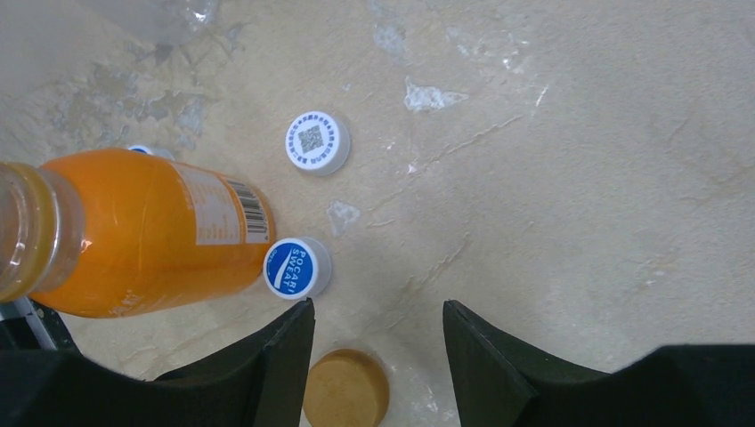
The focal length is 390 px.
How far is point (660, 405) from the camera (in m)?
0.040
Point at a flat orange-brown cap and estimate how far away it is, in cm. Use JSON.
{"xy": [345, 387], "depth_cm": 17.5}
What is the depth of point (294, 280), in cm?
18.1
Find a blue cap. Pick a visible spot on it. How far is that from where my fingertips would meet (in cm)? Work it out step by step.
Where the fingertips would meet: at (378, 313), depth ≈ 14.6 cm
Blue cap: at (296, 268), depth ≈ 18.1 cm
Ahead = object depth − fingertip depth = 18.1 − 14.6 = 3.5 cm
Right of the fingertips ≈ -3.9 cm
Down from the fingertips ≈ -1.3 cm
Straight-line distance = √(ahead² + right² + down²) = √(3.5² + (-3.9)² + (-1.3)²) = 5.4 cm
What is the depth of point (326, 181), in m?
0.196
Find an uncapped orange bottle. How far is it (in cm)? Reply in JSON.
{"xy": [151, 236], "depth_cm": 12.9}
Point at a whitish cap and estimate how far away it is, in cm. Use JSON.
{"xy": [317, 142], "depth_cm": 18.4}
